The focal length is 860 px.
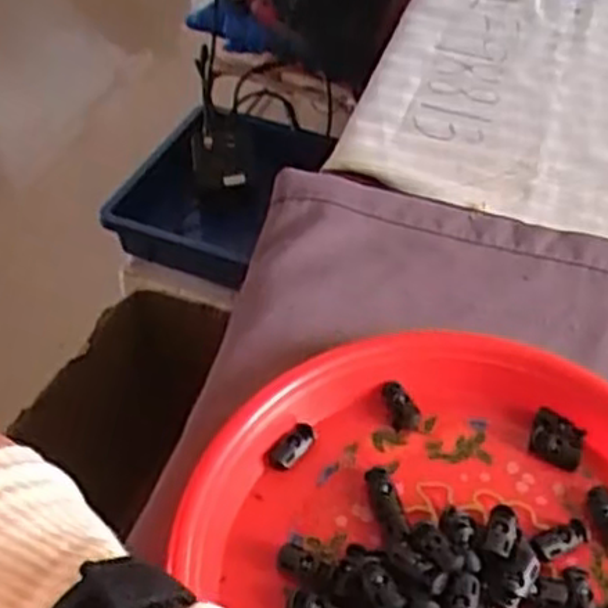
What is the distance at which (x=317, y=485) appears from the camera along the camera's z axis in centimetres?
44.7

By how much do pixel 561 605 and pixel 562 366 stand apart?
0.124 metres

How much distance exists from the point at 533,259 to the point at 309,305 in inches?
5.89

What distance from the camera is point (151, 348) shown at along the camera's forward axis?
2.956 feet

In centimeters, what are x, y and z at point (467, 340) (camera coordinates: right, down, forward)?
(9.1, 2.0, 47.9)

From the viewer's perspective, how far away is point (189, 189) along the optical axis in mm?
1028

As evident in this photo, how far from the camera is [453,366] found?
0.476 metres

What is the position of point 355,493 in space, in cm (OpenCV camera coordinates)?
(2.6, 9.5, 44.0)

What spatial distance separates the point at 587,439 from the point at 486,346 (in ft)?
0.233

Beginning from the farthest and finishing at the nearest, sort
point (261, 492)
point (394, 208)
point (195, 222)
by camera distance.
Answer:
point (195, 222) > point (394, 208) > point (261, 492)

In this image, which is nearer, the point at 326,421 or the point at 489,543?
the point at 489,543

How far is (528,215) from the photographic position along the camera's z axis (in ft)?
1.917

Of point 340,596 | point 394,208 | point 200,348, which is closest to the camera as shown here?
point 340,596

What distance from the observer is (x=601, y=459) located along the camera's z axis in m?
0.451

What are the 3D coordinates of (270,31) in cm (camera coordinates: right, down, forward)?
(-4.4, -36.0, 111.0)

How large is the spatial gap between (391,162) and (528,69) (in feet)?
0.594

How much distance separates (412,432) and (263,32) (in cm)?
79.4

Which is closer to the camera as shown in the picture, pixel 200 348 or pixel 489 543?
pixel 489 543

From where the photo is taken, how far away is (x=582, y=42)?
0.738m

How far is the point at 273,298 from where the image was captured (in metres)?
0.532

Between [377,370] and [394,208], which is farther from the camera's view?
[394,208]

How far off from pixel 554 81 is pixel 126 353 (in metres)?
0.506

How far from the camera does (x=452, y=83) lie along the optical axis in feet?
2.294
